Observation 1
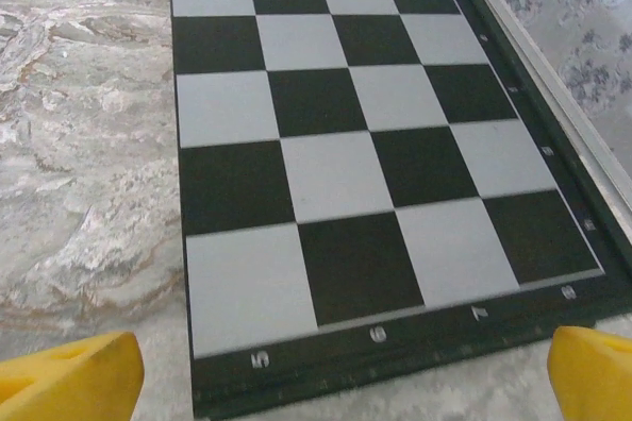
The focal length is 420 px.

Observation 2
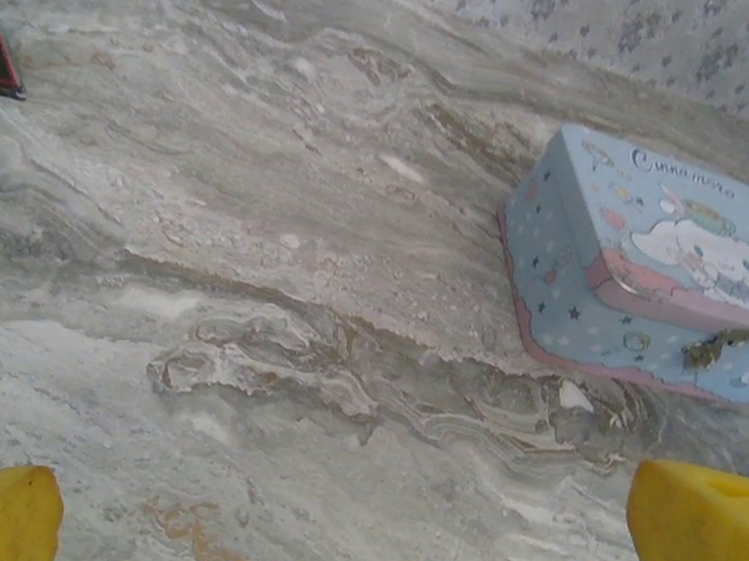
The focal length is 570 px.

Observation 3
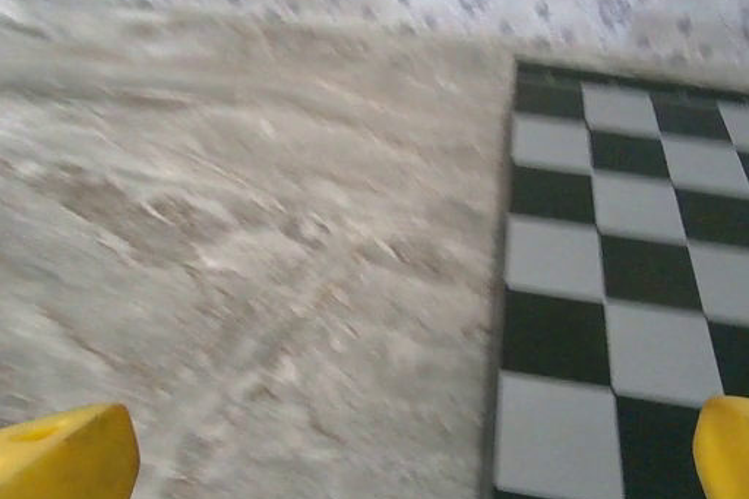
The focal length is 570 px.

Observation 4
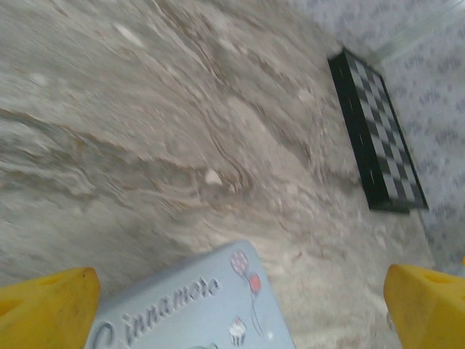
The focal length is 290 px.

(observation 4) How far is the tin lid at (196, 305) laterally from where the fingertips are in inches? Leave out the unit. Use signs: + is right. -1.0
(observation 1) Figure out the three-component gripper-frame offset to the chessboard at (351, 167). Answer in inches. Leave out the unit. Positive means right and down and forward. [0.1, -0.3, 3.6]
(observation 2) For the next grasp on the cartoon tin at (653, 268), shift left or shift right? right
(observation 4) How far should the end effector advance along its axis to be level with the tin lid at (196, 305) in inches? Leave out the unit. 2.1
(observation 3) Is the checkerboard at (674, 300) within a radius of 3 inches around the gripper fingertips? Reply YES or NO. NO
